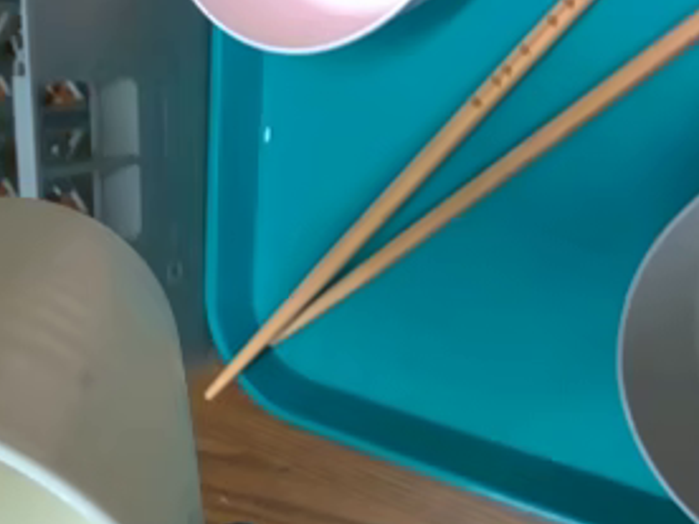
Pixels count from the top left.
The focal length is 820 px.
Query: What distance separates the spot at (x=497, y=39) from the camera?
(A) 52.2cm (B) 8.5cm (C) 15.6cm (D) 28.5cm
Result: D
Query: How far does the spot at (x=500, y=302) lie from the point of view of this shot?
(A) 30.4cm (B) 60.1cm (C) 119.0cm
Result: A
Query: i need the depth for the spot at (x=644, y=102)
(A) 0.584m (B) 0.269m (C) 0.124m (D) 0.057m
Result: B
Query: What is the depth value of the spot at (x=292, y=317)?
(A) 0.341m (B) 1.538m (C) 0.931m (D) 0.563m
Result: A
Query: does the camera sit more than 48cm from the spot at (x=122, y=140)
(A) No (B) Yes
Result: A
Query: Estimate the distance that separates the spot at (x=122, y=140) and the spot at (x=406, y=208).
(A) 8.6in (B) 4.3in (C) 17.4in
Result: B
